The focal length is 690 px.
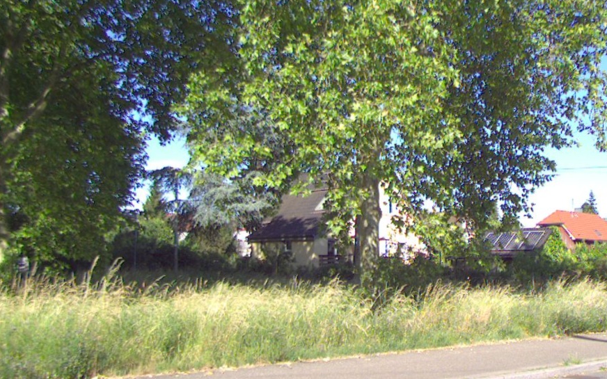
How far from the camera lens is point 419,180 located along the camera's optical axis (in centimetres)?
1267

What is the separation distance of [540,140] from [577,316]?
4.51 metres

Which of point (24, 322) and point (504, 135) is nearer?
point (24, 322)

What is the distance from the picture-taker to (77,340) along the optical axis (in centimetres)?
829

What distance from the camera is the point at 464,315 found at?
13.1m

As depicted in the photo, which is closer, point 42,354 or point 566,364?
point 42,354

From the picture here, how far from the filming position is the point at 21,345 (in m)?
8.58

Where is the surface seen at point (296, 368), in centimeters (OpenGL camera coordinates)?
(-10, -236, -930)

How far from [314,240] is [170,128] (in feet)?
53.1

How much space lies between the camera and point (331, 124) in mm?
11192

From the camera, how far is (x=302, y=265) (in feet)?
132

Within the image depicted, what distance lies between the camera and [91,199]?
68.5 feet

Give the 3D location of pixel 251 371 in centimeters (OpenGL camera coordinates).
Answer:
(-68, -231, -905)

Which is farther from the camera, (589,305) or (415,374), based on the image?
(589,305)

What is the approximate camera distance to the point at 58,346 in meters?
8.60

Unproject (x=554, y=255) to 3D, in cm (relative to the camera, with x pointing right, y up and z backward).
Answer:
(1393, -346, -3716)

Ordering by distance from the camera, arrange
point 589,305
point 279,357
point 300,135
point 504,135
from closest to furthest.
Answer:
1. point 279,357
2. point 300,135
3. point 589,305
4. point 504,135

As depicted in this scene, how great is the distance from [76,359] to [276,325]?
279 centimetres

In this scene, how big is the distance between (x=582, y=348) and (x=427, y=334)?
2.82 meters

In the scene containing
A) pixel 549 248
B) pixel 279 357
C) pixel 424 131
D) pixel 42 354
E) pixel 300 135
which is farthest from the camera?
pixel 549 248

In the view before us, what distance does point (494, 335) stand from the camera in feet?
42.0

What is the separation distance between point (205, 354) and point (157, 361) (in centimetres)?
67

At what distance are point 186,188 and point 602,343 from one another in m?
42.6
